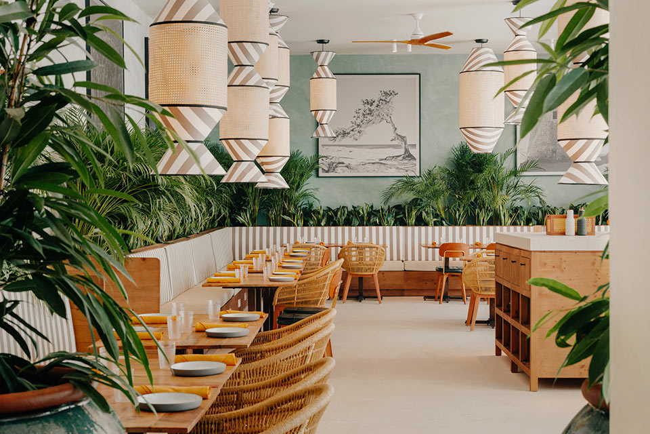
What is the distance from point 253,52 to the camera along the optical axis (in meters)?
5.17

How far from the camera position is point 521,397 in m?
4.97

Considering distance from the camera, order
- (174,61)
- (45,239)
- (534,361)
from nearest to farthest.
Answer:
(45,239) → (174,61) → (534,361)

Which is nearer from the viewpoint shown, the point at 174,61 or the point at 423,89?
the point at 174,61

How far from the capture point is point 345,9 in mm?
9352

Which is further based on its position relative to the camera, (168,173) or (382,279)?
(382,279)

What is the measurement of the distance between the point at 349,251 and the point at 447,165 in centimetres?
339

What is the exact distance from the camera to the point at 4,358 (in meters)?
1.32

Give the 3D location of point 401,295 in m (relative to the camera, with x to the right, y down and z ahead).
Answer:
(1.24, 1.27, 10.48)

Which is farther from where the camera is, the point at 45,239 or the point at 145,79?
the point at 145,79

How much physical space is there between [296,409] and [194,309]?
4.06 meters

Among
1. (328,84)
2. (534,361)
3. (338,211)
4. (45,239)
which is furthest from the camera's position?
(338,211)

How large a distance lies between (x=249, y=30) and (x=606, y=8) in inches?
171

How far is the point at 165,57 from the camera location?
3705 mm

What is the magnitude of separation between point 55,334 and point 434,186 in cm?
839

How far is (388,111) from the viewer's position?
39.7 feet

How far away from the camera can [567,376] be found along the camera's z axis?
5039 mm

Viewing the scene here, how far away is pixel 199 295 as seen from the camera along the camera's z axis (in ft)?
22.9

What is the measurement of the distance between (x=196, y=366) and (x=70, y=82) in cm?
536

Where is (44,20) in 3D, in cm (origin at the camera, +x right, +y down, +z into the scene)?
(-50, -35, 116)

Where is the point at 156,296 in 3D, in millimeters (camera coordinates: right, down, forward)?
(-1279, 602, 4902)

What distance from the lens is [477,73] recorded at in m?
7.14

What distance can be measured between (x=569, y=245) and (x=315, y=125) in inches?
304
